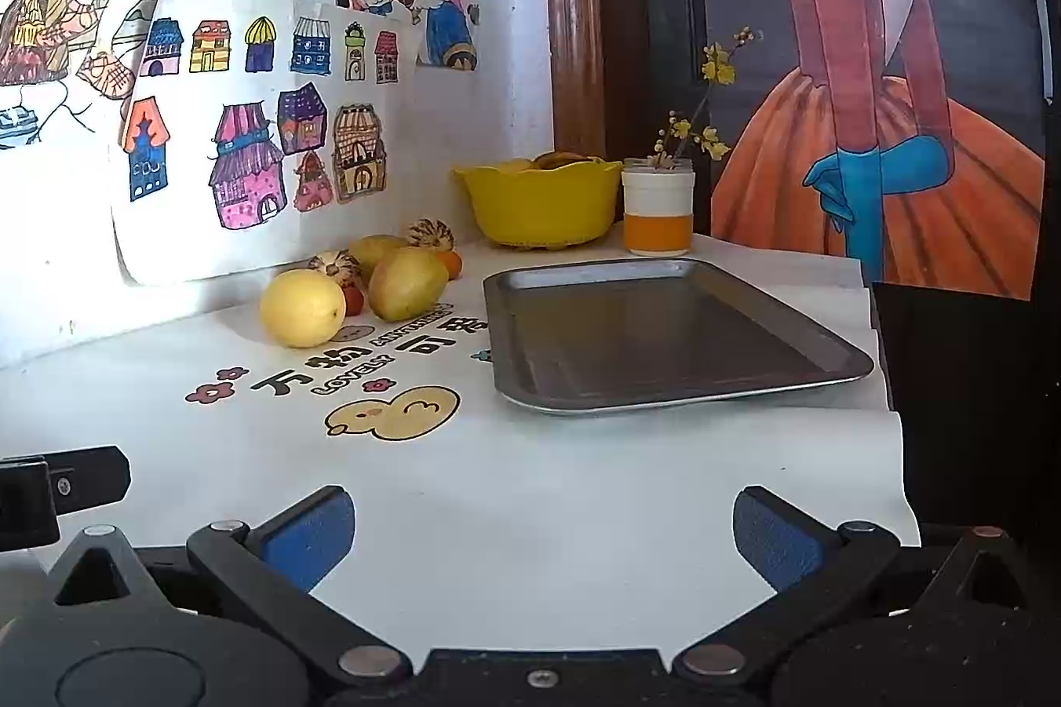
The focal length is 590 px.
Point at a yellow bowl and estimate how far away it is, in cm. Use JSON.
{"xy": [526, 207], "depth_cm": 64.2}
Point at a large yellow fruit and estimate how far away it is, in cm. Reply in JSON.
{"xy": [303, 303], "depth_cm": 36.8}
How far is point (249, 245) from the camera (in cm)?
46.4
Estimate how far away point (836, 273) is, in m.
0.554
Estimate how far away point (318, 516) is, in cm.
10.5
